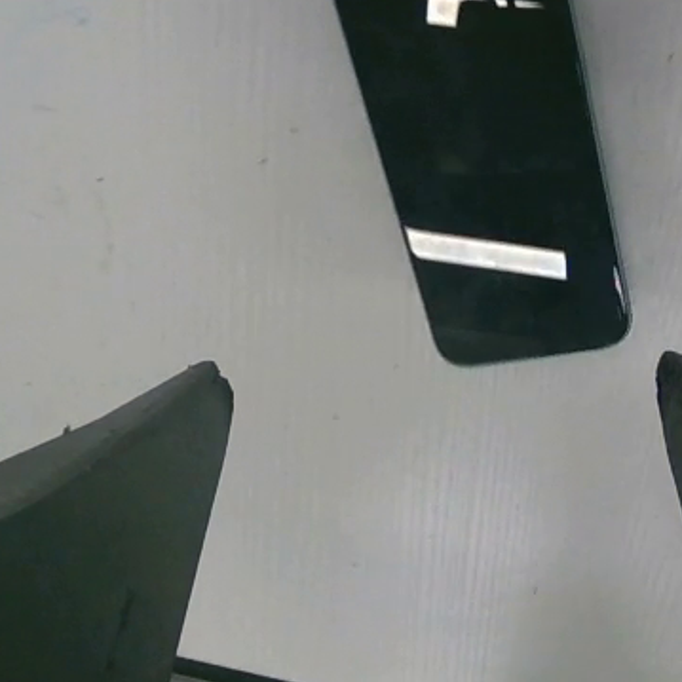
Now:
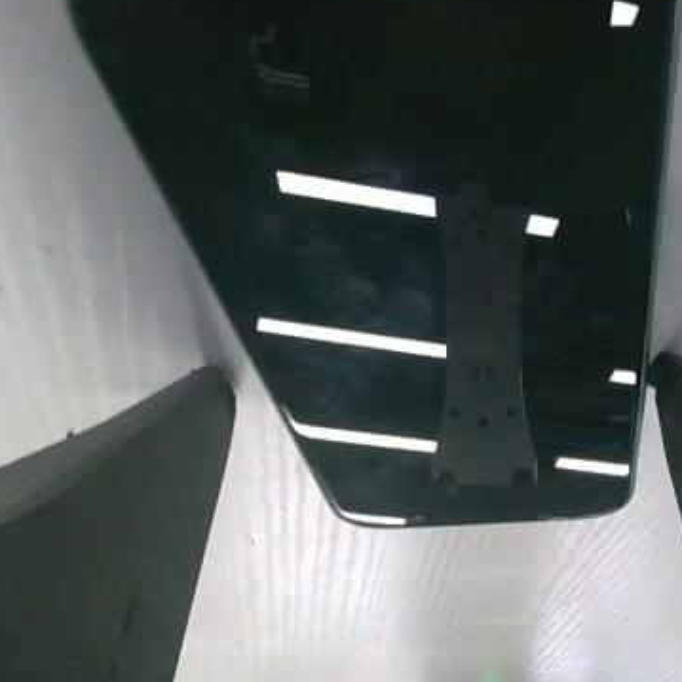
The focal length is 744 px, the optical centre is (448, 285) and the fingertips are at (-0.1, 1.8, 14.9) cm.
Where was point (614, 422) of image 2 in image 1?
[599, 237]
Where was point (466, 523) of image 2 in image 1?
[511, 359]
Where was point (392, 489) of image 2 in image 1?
[471, 313]
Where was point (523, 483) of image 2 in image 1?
[552, 306]
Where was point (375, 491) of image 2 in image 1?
[460, 316]
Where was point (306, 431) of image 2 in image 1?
[420, 255]
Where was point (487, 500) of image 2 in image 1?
[527, 331]
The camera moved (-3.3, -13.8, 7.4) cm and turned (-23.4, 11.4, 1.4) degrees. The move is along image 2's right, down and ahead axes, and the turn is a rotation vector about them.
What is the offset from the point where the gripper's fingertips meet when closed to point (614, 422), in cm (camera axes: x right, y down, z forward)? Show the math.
In image 1: (599, 237)
Lens distortion: small
Without the rotation = (599, 237) rotated by (23.4, -11.4, -1.4) degrees = (450, -94)
Parallax in y = -94 − 422 = -516 px
Pixels from centre = -94 − 285 = -379 px
Depth = (focal length × move down − pixels from centre × move ahead) ÷ parallax = (744 × (-13.8) − (-379) × 7.4) ÷ (-516) = (-10267.2 − (-2804.6)) ÷ (-516) = -7462.6 ÷ (-516) = 14.5 cm
Right of the camera = (x − centre x) × depth ÷ focal length = (614 − 448) × 14.5 ÷ 744 = 3.2 cm
Down from the camera = (y − centre y) × depth ÷ focal length = (422 − 285) × 14.5 ÷ 744 = 2.7 cm
Offset = (right, down, depth) − fingertips = (3.2, 2.7, 14.5) − (-0.1, 1.8, 14.9) = (3.3, 0.9, -0.4) cm
Would the fingertips close on that exact spot? maybe
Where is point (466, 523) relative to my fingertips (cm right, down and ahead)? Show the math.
In image 1: (511, 359)
Lens distortion: small
Without the rotation = (511, 359) rotated by (23.4, -11.4, -1.4) degrees = (358, 46)
Parallax in y = 46 − 523 = -477 px
Pixels from centre = 46 − 285 = -239 px
Depth = (focal length × move down − pixels from centre × move ahead) ÷ parallax = (744 × (-13.8) − (-239) × 7.4) ÷ (-477) = (-10267.2 − (-1768.6)) ÷ (-477) = -8498.6 ÷ (-477) = 17.8 cm
Right of the camera = (x − centre x) × depth ÷ focal length = (466 − 448) × 17.8 ÷ 744 = 0.4 cm
Down from the camera = (y − centre y) × depth ÷ focal length = (523 − 285) × 17.8 ÷ 744 = 5.7 cm
Offset = (right, down, depth) − fingertips = (0.4, 5.7, 17.8) − (-0.1, 1.8, 14.9) = (0.5, 3.9, 2.9) cm
Would the fingertips close on that exact spot? no
